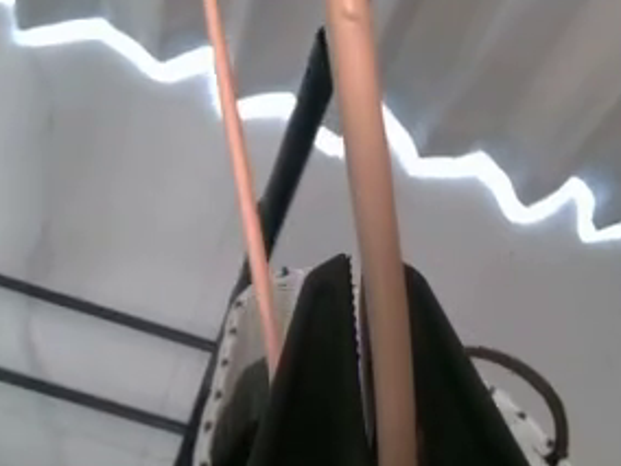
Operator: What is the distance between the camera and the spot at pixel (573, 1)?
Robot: 3.8 ft or so.
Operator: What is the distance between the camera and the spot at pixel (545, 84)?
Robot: 4.3 ft or so.
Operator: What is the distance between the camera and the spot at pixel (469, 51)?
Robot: 4.2 ft or so.
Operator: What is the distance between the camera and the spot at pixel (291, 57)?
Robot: 4.4 ft or so.
